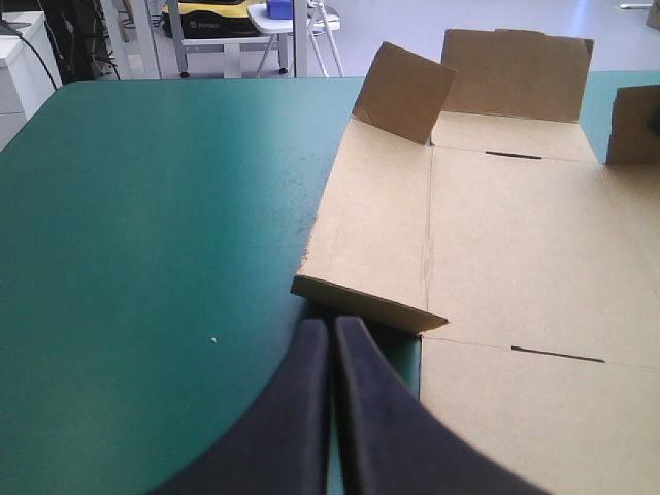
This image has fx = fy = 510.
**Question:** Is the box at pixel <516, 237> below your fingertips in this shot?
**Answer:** no

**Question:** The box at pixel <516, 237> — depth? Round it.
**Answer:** about 45 cm

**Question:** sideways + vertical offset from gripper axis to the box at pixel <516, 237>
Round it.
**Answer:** 17 cm to the right, 10 cm down

